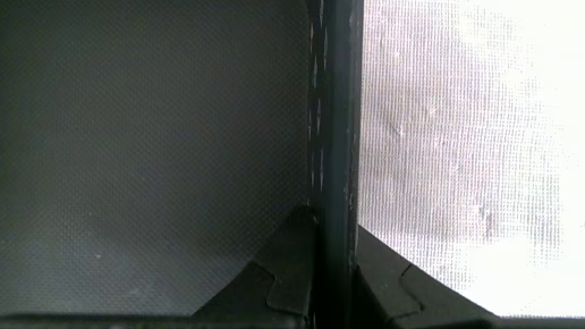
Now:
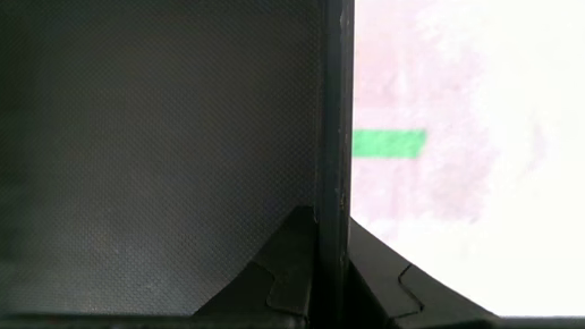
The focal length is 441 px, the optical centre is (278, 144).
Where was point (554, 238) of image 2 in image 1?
out of view
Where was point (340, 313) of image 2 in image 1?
on the gripper
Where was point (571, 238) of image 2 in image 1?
out of view
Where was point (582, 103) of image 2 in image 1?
out of view
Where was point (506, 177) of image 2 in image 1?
out of view
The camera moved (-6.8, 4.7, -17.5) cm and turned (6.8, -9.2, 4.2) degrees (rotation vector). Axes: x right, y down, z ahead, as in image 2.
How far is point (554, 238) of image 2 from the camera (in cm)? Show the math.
Same point in image 1: out of view, so can't triangulate
Depth by eye ≈ 27.3 cm
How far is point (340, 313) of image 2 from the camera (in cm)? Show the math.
Same point in image 1: it moves with the camera, so can't triangulate
Depth by eye ≈ 7.5 cm
